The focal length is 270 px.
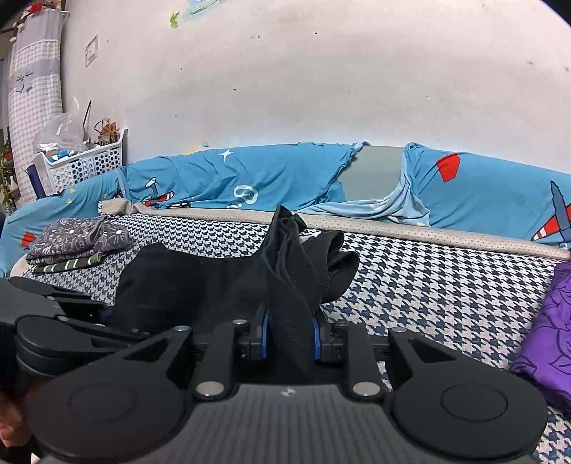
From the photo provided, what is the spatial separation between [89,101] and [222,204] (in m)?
1.181

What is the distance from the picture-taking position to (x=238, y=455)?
1.43 inches

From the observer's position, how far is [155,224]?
0.726 meters

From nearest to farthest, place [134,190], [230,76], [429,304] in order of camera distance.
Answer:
[429,304] → [230,76] → [134,190]

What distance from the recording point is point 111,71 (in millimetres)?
855

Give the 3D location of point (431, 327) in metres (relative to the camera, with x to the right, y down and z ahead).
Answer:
(0.184, 0.101, 0.290)

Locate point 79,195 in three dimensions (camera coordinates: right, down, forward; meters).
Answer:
(-0.741, -0.187, 0.725)

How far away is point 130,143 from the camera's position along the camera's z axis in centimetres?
96.2

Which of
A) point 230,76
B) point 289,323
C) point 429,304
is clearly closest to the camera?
point 289,323

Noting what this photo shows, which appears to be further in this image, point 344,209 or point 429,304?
point 344,209

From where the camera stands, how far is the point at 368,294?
0.364 metres

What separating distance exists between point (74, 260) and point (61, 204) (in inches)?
12.96

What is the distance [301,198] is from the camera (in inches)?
24.04

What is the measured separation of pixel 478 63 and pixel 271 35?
544 millimetres

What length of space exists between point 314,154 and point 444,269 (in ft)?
1.245

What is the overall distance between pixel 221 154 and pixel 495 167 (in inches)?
27.56

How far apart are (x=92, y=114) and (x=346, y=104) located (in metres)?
1.343

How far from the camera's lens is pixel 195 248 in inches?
22.21

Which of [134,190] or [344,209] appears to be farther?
[134,190]

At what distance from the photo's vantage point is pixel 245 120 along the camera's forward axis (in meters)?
0.707

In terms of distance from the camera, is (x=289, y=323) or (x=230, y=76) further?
(x=230, y=76)

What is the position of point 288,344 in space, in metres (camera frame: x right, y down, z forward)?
(0.001, 0.039, 0.100)

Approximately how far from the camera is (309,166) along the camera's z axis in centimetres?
59.2
